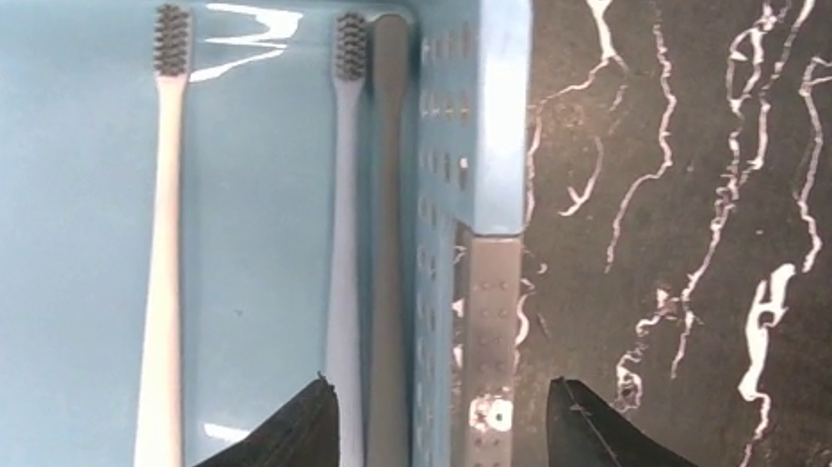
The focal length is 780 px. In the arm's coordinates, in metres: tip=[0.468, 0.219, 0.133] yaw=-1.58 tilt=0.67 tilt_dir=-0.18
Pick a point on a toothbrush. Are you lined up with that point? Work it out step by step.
Toothbrush: pixel (157, 426)
Where the gripper would land, going straight down: (405, 289)
Gap right in the picture ~ -0.081 m
Gap up in the picture ~ -0.045 m
Picture right, in the arm's axes = (cos(yaw), sin(yaw)) = (cos(-1.58), sin(-1.58)) = (-0.009, -1.000)
Picture up, in the arm's axes = (-sin(yaw), cos(yaw)) = (1.000, -0.009)
Move = gap right * picture right + gap up * picture up = -0.081 * (-0.009, -1.000) + (-0.045) * (1.000, -0.009) = (-0.044, 0.081) m
Goal = tip + move = (0.468, 0.219) + (-0.044, 0.081) = (0.424, 0.300) m
Length of the move = sqrt((-0.044)**2 + 0.081**2) = 0.092 m
Lined up (within 0.02 m)? 0.092 >= 0.02, so no
